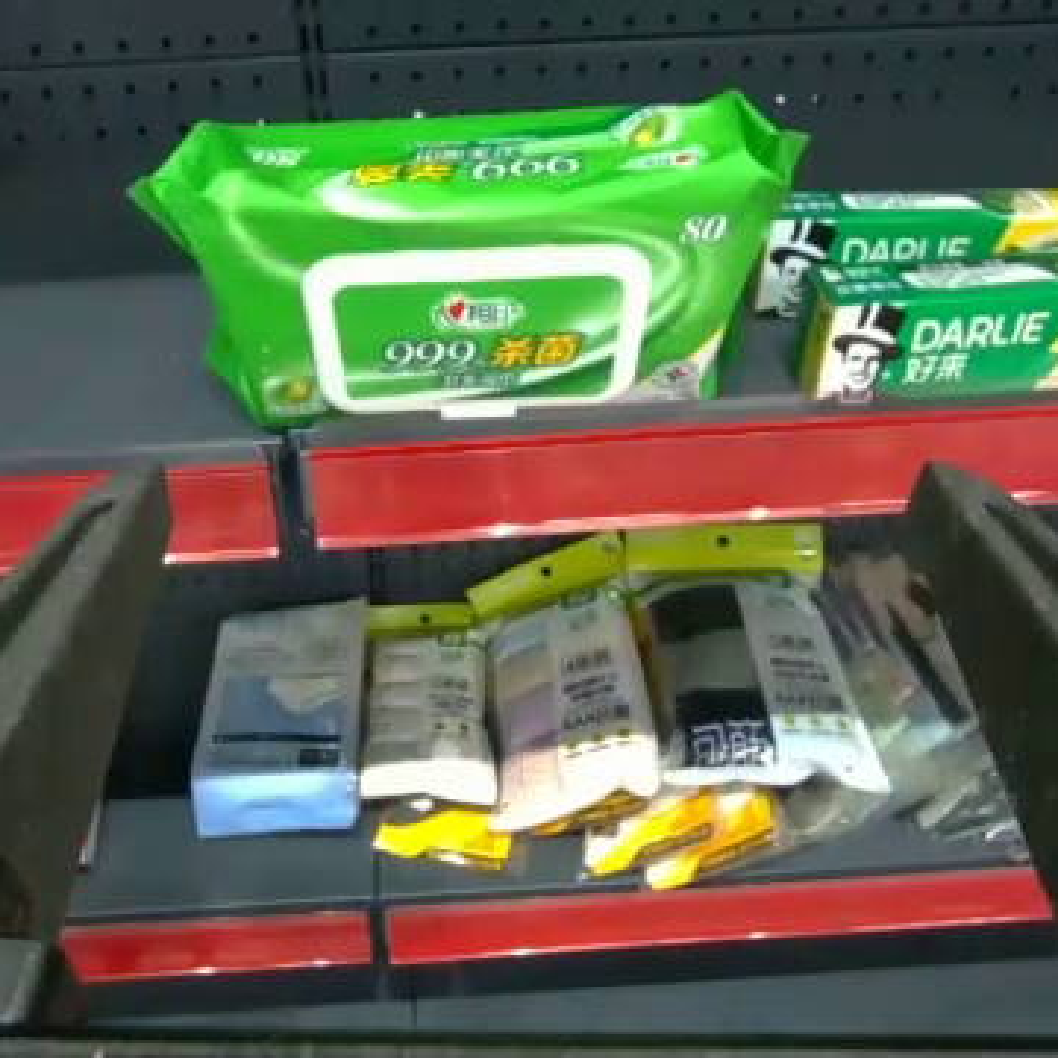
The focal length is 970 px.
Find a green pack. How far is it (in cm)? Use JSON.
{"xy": [486, 263], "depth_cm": 31.2}
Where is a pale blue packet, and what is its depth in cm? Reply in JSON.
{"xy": [277, 736], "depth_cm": 72.4}
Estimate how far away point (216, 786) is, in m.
0.70
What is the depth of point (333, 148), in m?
0.33
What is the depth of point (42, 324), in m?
0.46
